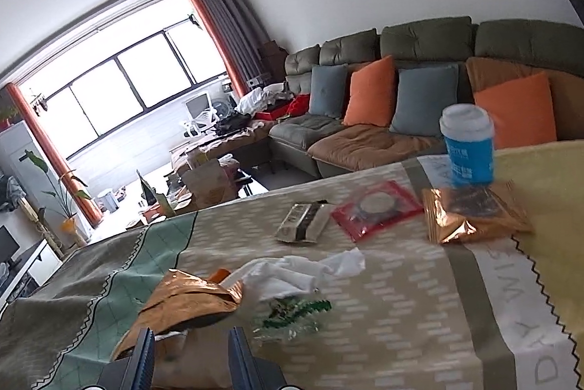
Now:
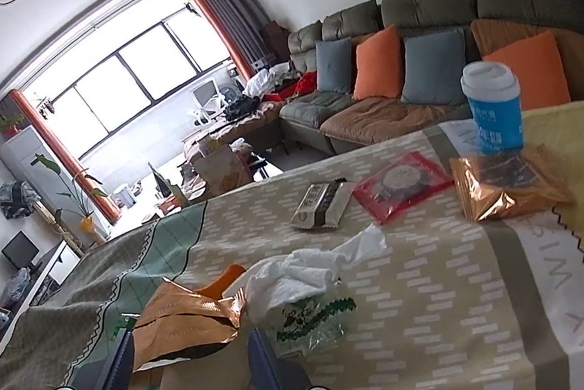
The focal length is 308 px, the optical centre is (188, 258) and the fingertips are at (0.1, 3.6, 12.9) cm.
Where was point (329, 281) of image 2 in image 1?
[312, 286]
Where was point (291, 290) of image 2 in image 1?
[279, 288]
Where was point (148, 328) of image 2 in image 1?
[155, 309]
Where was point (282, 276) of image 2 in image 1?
[273, 275]
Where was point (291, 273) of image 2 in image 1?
[280, 274]
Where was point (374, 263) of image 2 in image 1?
[348, 275]
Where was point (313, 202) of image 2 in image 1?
[296, 219]
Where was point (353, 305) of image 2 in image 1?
[329, 306]
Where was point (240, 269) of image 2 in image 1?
[227, 272]
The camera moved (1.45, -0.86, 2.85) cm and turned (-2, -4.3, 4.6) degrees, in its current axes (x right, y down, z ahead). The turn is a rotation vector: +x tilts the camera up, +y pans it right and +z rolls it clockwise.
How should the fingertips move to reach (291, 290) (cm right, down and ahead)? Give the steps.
In image 1: (279, 288)
Lens distortion: small
Without the rotation = (279, 288) rotated by (2, 4.3, -4.6) degrees = (306, 269)
Parallax in y = 269 - 290 = -21 px
Pixels from centre = 269 - 258 = 11 px
Depth = (focal length * move down - pixels from centre * move ahead) / parallax = (308 * (-0.86) - 11 * 2.85) / (-21) = (-264.88 - 31.35) / (-21) = -296.23 / (-21) = 14.1 cm
Right of the camera ≈ 5.0 cm
Down from the camera ≈ 1.6 cm
From the fingertips = (right, down, depth) - fingertips = (5.0, 1.6, 14.1) - (0.1, 3.6, 12.9) = (4.9, -2.0, 1.2) cm
If I closed now, would that point be between the fingertips? no
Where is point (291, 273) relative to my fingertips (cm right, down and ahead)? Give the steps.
In image 1: (280, 274)
Lens distortion: small
Without the rotation = (280, 274) rotated by (2, 4.3, -4.6) degrees = (306, 255)
Parallax in y = 255 - 273 = -18 px
Pixels from centre = 255 - 258 = -3 px
Depth = (focal length * move down - pixels from centre * move ahead) / parallax = (308 * (-0.86) - (-3) * 2.85) / (-18) = (-264.88 - (-8.55)) / (-18) = -256.33 / (-18) = 14.2 cm
Right of the camera ≈ 5.0 cm
Down from the camera ≈ 0.7 cm
From the fingertips = (right, down, depth) - fingertips = (5.0, 0.7, 14.2) - (0.1, 3.6, 12.9) = (4.9, -2.9, 1.3) cm
If I closed now, would that point be between the fingertips? no
